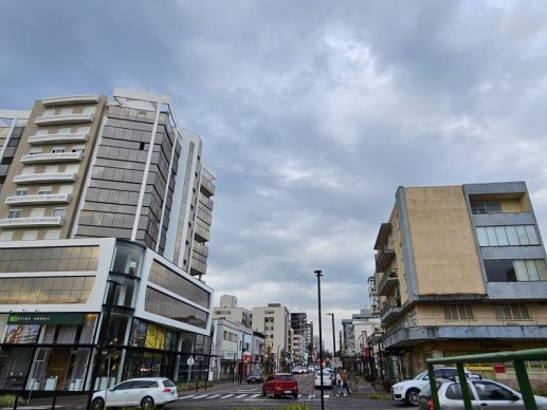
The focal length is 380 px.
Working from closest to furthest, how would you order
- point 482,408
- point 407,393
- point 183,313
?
point 482,408, point 407,393, point 183,313

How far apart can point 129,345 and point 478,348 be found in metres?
30.3

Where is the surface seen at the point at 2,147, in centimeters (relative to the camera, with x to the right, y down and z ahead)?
(-3842, -821, 5529)

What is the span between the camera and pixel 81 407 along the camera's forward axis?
2421 centimetres

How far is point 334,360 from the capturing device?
24389 millimetres

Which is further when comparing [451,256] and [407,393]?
[451,256]

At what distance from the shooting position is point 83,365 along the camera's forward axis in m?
32.7

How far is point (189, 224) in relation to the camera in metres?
62.9

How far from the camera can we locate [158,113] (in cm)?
5480

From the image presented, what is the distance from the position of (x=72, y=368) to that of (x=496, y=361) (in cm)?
3737

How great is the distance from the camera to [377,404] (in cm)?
2160

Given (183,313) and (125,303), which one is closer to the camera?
(125,303)

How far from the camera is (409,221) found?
35.8 m

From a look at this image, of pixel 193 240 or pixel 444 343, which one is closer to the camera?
pixel 444 343

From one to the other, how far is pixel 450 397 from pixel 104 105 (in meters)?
56.2

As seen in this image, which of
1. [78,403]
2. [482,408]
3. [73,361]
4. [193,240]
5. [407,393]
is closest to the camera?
[482,408]

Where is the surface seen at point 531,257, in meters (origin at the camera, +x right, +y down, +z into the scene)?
(22.58, 4.57, 32.59)

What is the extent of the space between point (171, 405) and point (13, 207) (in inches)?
1521

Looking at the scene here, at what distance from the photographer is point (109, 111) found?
5428cm

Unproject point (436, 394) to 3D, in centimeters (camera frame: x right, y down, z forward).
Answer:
(190, 221, 438)

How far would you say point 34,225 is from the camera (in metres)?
46.8

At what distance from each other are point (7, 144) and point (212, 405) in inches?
2028

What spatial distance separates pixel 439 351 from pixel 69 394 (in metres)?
30.8
